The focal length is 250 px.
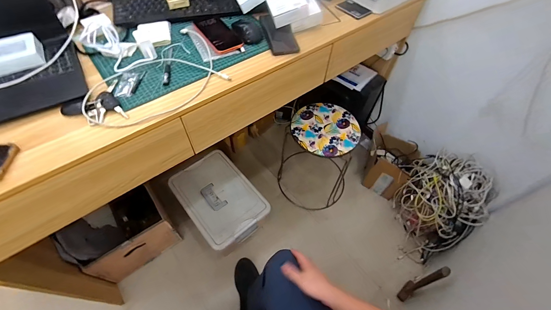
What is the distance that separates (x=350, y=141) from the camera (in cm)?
96.3

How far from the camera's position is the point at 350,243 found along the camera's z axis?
3.689 feet

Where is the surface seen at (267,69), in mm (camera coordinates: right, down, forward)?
(-20, -218, 642)

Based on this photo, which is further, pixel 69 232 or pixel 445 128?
pixel 445 128

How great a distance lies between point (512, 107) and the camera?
37.55 inches

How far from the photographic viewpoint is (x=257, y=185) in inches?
52.30

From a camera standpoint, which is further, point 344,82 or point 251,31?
point 344,82

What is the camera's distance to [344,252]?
1101 mm

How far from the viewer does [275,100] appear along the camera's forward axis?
0.76 m

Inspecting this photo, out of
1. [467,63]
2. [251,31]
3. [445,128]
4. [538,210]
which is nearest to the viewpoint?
[251,31]

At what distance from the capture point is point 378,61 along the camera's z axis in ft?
3.85

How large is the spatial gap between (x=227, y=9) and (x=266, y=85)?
0.29 metres

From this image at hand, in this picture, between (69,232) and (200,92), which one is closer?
(200,92)

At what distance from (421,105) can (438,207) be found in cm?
56.2

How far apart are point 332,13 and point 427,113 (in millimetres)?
815

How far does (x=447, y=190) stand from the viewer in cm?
99.1

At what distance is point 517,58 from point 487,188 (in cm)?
48.0

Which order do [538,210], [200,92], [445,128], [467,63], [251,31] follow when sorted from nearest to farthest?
[200,92] < [251,31] < [538,210] < [467,63] < [445,128]

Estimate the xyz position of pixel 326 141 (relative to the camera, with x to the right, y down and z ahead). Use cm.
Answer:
(19.6, -5.1, 96.3)

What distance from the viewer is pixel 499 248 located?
0.91 metres

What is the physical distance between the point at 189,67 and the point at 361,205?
3.184 feet

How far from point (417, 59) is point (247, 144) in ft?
3.09

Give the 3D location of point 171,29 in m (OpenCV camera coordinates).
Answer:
(-0.287, -0.347, 0.694)
